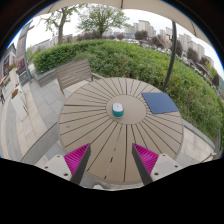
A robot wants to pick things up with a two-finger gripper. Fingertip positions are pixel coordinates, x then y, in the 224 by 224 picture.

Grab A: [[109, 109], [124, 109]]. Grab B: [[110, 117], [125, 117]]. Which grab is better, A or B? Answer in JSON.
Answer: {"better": "A", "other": "slips"}

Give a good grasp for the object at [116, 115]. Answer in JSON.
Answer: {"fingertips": [[110, 111], [124, 111]]}

